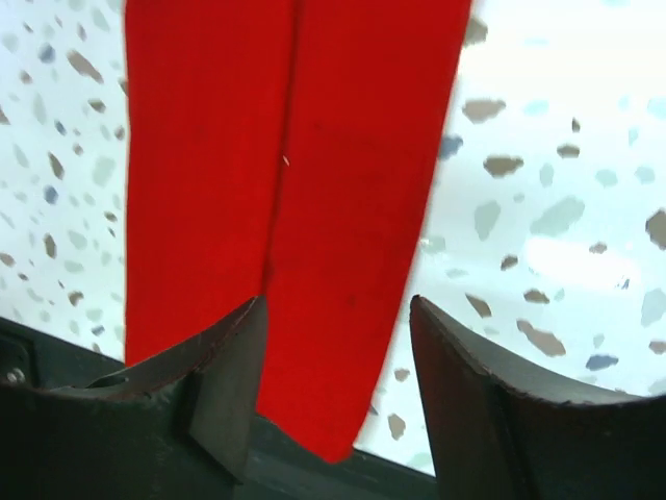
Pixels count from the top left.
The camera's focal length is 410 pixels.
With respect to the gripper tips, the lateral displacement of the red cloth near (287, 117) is 3.0cm to the left.
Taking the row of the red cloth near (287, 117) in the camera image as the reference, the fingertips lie below it.
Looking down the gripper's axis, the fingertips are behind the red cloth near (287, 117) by 13.5cm.
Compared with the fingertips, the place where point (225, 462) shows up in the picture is lower.
